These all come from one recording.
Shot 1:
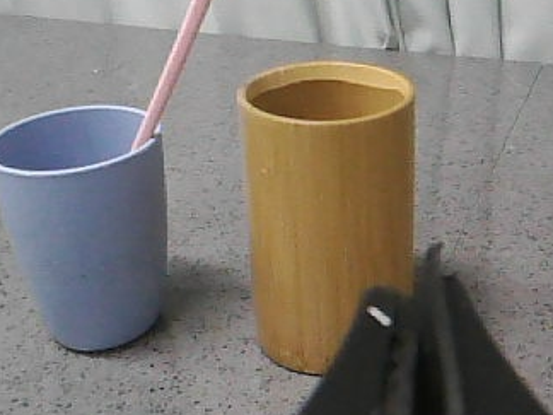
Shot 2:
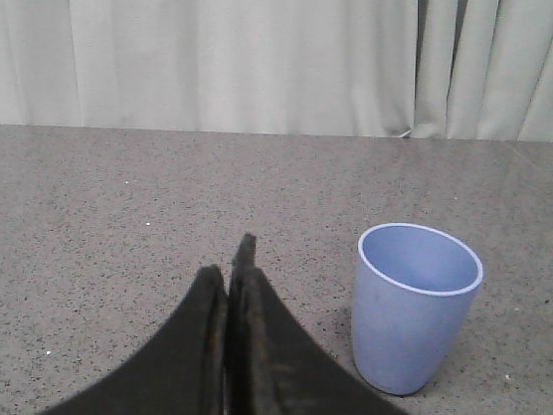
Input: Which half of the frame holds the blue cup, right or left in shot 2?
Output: right
